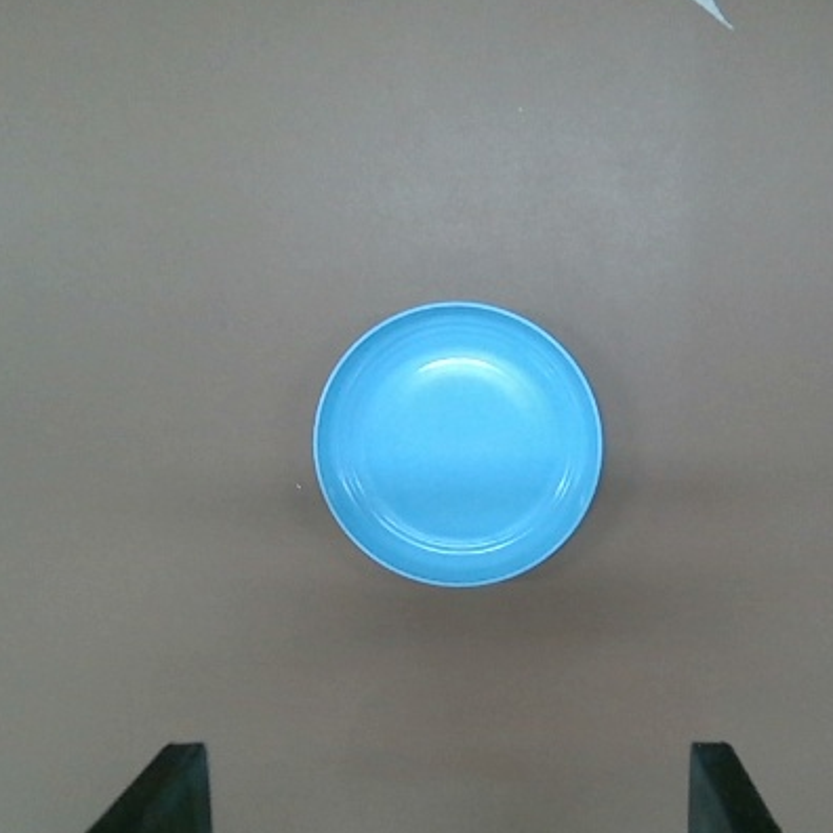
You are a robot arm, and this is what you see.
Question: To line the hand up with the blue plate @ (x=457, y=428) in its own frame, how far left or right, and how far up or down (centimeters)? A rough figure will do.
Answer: left 2 cm / up 4 cm

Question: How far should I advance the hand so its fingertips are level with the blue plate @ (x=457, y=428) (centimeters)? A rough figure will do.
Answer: 41 cm

